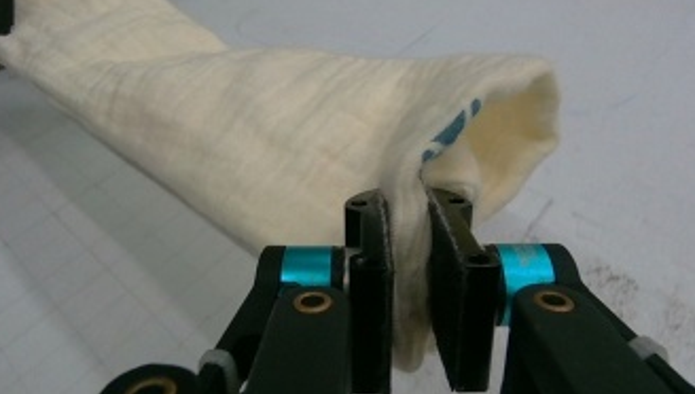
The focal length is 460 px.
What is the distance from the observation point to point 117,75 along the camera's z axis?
19.7 cm

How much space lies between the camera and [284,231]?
0.468 ft

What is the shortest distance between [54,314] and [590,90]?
27.9cm

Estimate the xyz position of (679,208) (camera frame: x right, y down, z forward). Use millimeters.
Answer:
(136, 5, 185)

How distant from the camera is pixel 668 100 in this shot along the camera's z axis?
9.14 inches

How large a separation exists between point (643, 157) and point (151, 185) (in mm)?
239

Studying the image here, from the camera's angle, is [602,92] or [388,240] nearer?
[388,240]

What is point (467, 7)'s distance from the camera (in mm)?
330

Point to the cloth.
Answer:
(257, 117)

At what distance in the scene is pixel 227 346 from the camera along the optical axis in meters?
0.066

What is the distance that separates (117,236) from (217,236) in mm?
50

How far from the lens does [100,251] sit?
0.212 m

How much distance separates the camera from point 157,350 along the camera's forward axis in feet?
0.563

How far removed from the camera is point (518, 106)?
13.5cm

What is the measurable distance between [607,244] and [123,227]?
0.212m

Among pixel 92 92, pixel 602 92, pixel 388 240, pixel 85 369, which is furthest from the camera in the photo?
pixel 602 92

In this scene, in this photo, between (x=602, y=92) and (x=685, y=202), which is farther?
(x=602, y=92)

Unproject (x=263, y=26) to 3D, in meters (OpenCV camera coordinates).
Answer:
(-0.063, -0.128, 0.351)
